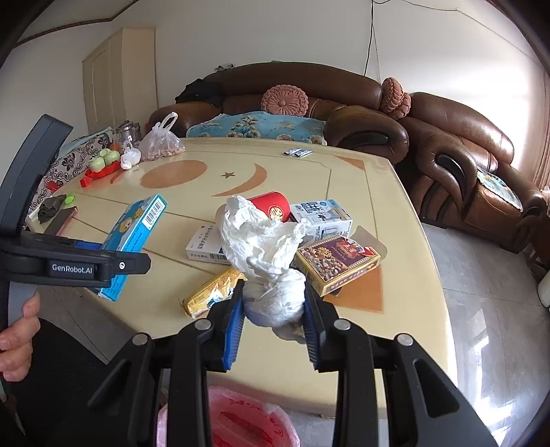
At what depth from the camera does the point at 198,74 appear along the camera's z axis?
5.874ft

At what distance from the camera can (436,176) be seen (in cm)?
93.4

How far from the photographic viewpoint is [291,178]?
1.638 feet

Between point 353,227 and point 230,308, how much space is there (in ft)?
1.02

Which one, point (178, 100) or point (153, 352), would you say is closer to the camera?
point (153, 352)

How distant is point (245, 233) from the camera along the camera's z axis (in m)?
0.12

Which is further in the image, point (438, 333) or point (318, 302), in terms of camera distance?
point (438, 333)

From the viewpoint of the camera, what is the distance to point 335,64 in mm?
1396

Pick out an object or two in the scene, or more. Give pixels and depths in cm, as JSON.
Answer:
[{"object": "cream table", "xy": [349, 172], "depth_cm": 54.5}, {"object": "white medicine box", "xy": [203, 244], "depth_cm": 28.0}, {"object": "patterned box", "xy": [339, 262], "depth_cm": 22.1}, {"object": "yellow packet", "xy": [210, 292], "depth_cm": 21.6}, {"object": "red paper cup", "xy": [275, 206], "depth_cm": 27.8}, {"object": "white-blue carton", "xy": [323, 216], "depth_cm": 29.6}]

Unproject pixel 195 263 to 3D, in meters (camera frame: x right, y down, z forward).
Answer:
(-0.109, 0.044, 0.282)

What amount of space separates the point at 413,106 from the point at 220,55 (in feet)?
6.38

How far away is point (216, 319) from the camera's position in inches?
3.15

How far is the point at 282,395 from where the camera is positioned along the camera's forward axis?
6.10 inches

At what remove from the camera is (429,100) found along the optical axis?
1126 millimetres

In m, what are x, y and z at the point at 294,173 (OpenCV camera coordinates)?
(0.057, -0.148, 0.519)

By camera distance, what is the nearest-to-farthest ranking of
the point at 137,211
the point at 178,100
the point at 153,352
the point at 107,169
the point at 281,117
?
the point at 153,352 → the point at 137,211 → the point at 107,169 → the point at 281,117 → the point at 178,100

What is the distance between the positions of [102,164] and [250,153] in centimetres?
56.6

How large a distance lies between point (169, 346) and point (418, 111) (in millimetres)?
1979
